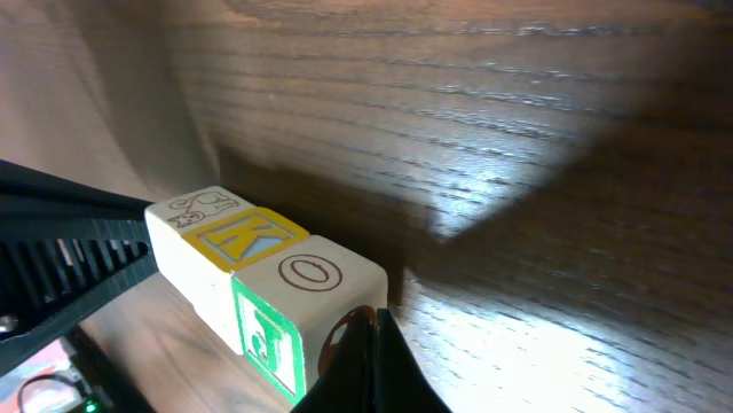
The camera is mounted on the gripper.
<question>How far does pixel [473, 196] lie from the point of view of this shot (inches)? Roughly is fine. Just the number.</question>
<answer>3</answer>
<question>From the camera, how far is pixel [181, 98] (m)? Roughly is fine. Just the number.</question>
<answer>0.15</answer>
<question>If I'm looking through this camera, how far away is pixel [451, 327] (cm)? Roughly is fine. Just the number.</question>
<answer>10</answer>
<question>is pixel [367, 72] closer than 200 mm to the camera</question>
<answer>Yes</answer>
